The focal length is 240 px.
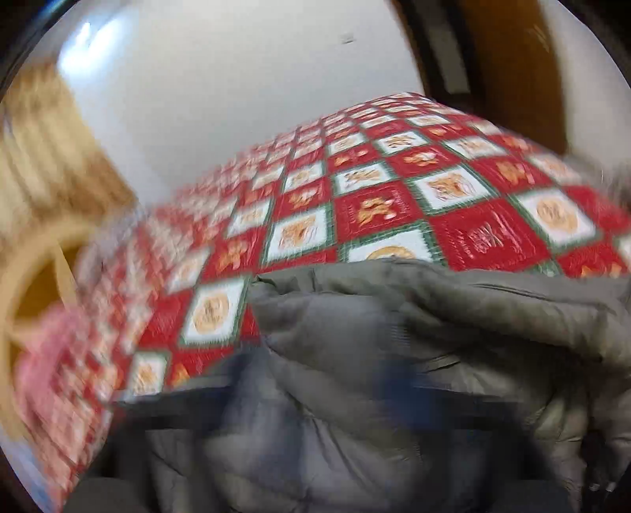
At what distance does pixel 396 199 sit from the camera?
0.773ft

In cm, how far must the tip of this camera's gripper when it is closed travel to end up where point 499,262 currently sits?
13.8

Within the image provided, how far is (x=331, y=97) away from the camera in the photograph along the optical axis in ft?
4.447

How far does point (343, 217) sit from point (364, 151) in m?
0.182

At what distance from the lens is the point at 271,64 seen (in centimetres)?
117.3

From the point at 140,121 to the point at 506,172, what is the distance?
2363 mm

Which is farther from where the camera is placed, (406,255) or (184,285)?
(184,285)

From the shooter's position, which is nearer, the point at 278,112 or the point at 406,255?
the point at 406,255

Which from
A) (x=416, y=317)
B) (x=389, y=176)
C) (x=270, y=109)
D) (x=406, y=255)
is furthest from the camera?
(x=270, y=109)

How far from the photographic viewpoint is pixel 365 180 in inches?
11.26

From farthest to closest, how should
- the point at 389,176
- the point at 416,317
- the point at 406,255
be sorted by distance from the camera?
1. the point at 389,176
2. the point at 406,255
3. the point at 416,317

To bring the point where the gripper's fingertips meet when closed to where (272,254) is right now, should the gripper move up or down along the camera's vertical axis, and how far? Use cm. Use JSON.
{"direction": "up", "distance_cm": 5.4}

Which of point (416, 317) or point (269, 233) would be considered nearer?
point (416, 317)

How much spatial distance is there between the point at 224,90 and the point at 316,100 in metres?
0.662

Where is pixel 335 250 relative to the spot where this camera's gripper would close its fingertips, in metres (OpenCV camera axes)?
(0.017, -0.054, 0.088)

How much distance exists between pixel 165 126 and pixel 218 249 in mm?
1943

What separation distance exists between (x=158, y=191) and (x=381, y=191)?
2.260 metres

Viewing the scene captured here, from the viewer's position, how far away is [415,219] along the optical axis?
0.204 metres

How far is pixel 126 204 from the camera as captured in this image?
4.437 ft

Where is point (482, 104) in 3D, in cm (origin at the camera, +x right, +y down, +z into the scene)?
(163.2, -166.2, 155.4)

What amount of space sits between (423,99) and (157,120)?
196.4cm

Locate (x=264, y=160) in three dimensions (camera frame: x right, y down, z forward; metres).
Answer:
(-0.139, -0.293, 0.579)

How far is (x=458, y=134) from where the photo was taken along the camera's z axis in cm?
29.6

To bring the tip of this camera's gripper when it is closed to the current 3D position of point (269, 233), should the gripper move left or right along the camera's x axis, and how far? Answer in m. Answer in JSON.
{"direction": "left", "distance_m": 0.058}

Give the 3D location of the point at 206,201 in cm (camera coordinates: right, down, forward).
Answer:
(-27.1, -17.5, 53.6)

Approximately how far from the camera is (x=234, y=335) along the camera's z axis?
0.654 ft

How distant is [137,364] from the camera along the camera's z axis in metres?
0.225
